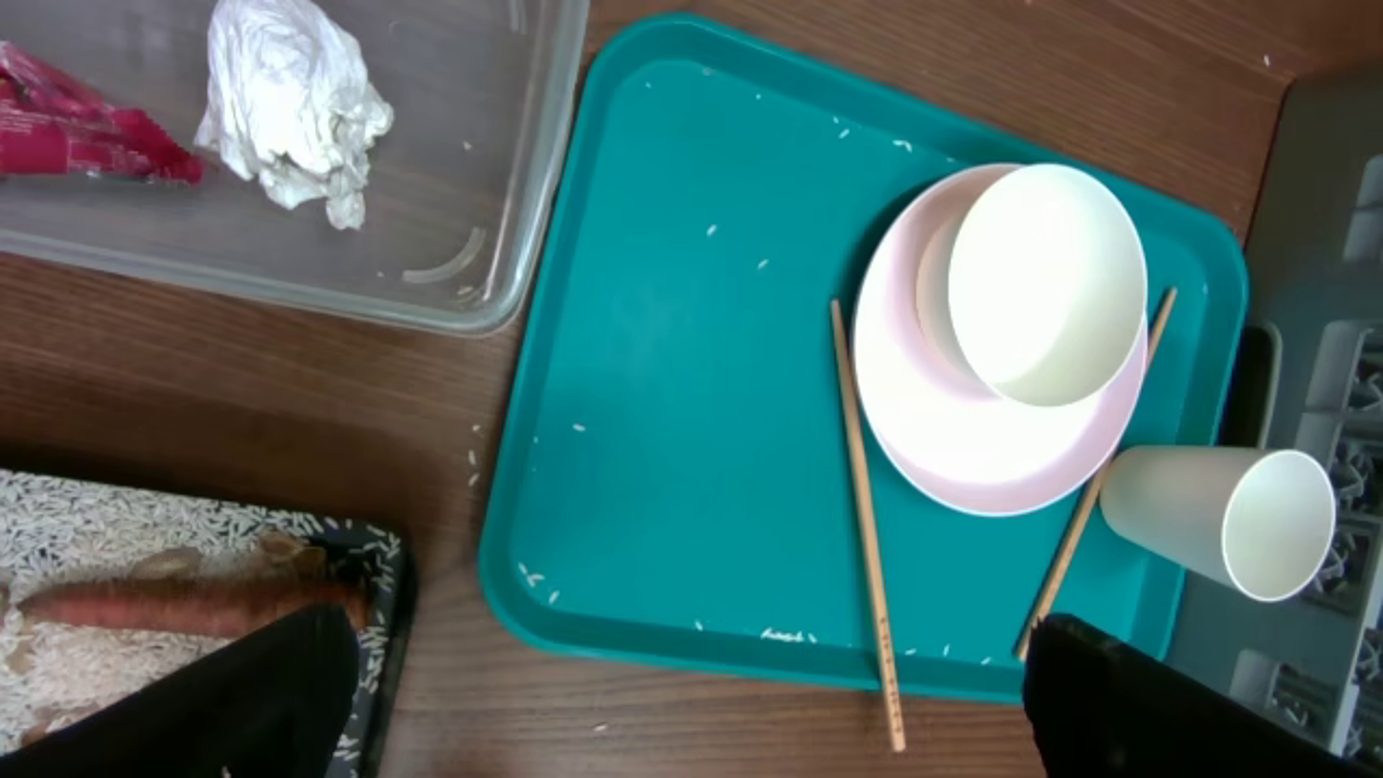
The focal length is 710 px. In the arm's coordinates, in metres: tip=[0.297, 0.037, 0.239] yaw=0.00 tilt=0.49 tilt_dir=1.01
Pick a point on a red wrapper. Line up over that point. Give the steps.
Red wrapper: at (76, 130)
Going straight down, the gripper lands at: (548, 436)
Offset right in the picture: about -0.168 m
Offset up in the picture: about 0.115 m
Picture right, in the arm's axes = (cos(yaw), sin(yaw)) = (cos(0.00), sin(0.00)) = (1.000, 0.000)
Picture up, in the arm's axes = (-sin(yaw), cos(yaw)) = (0.000, 1.000)
Move = offset right * picture right + offset up * picture up = -0.168 * (1.000, 0.000) + 0.115 * (0.000, 1.000) = (-0.168, 0.115) m
Goal = tip + move = (0.297, 0.037) + (-0.168, 0.115) = (0.129, 0.152) m
Distance to move = sqrt((-0.168)^2 + 0.115^2) = 0.204 m
Already lined up (within 0.02 m)? 0.204 >= 0.02, so no
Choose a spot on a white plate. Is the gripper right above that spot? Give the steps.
White plate: at (949, 433)
Going straight down, the gripper lands at: (548, 436)
Offset right in the picture: about 0.215 m
Offset up in the picture: about -0.002 m
Picture right, in the arm's axes = (cos(yaw), sin(yaw)) = (cos(0.00), sin(0.00)) = (1.000, 0.000)
Picture up, in the arm's axes = (-sin(yaw), cos(yaw)) = (0.000, 1.000)
Move = offset right * picture right + offset up * picture up = 0.215 * (1.000, 0.000) + (-0.002) * (0.000, 1.000) = (0.215, -0.002) m
Goal = tip + move = (0.297, 0.037) + (0.215, -0.002) = (0.512, 0.035) m
Distance to move = sqrt(0.215^2 + (-0.002)^2) = 0.215 m
Lined up (within 0.02 m)? 0.215 >= 0.02, so no
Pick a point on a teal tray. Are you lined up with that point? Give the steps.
Teal tray: at (692, 325)
Going straight down, the gripper lands at: (548, 436)
Offset right in the picture: about 0.069 m
Offset up in the picture: about 0.053 m
Picture right, in the arm's axes = (cos(yaw), sin(yaw)) = (cos(0.00), sin(0.00)) = (1.000, 0.000)
Picture up, in the arm's axes = (-sin(yaw), cos(yaw)) = (0.000, 1.000)
Move = offset right * picture right + offset up * picture up = 0.069 * (1.000, 0.000) + 0.053 * (0.000, 1.000) = (0.069, 0.053) m
Goal = tip + move = (0.297, 0.037) + (0.069, 0.053) = (0.366, 0.090) m
Distance to move = sqrt(0.069^2 + 0.053^2) = 0.087 m
Lined up (within 0.02 m)? 0.087 >= 0.02, so no
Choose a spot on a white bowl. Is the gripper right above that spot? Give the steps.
White bowl: at (1046, 284)
Going straight down, the gripper lands at: (548, 436)
Offset right in the picture: about 0.268 m
Offset up in the picture: about 0.081 m
Picture right, in the arm's axes = (cos(yaw), sin(yaw)) = (cos(0.00), sin(0.00)) = (1.000, 0.000)
Picture up, in the arm's axes = (-sin(yaw), cos(yaw)) = (0.000, 1.000)
Move = offset right * picture right + offset up * picture up = 0.268 * (1.000, 0.000) + 0.081 * (0.000, 1.000) = (0.268, 0.081) m
Goal = tip + move = (0.297, 0.037) + (0.268, 0.081) = (0.565, 0.118) m
Distance to move = sqrt(0.268^2 + 0.081^2) = 0.280 m
Lined up (within 0.02 m)? 0.280 >= 0.02, so no
